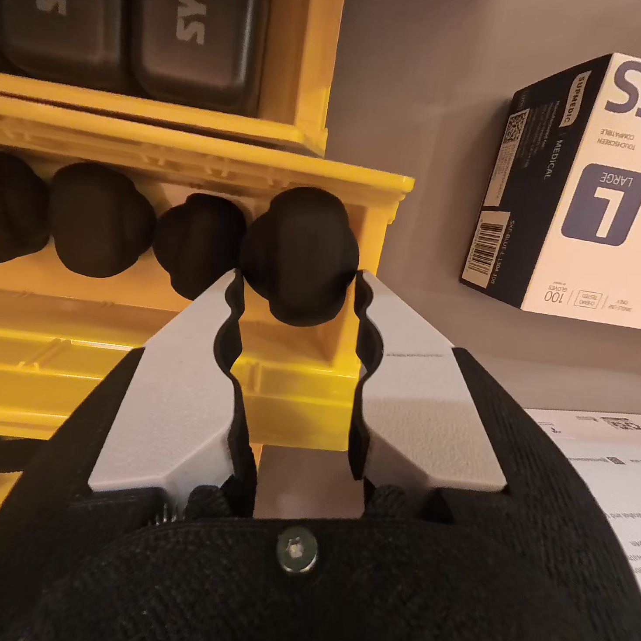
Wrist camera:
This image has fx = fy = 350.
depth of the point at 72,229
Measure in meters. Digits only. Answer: 0.153
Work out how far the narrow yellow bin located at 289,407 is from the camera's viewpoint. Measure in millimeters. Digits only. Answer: 156
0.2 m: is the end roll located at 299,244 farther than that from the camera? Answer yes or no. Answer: no
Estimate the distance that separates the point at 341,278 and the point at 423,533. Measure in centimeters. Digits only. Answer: 9.3
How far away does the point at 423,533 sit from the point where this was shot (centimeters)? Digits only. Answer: 5.4
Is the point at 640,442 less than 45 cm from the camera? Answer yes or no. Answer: yes
